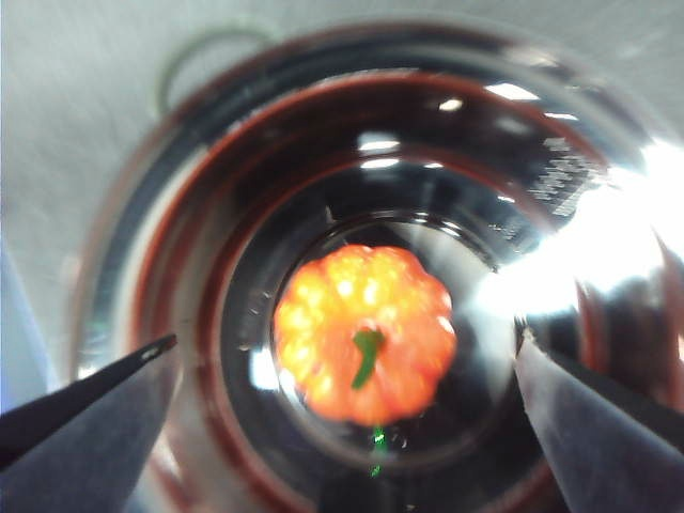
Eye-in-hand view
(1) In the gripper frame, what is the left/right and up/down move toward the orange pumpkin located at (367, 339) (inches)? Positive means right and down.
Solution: 0.3, 1.1
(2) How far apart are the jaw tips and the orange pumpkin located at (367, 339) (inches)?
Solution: 2.3
